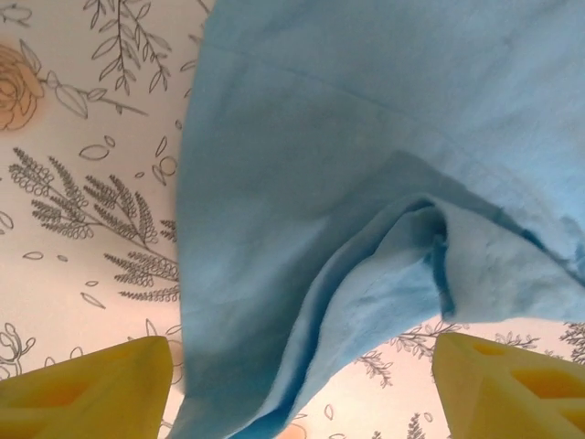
State the distance between the gripper fingertips and the blue cloth at pixel (382, 176). Approximately 6.8 centimetres.
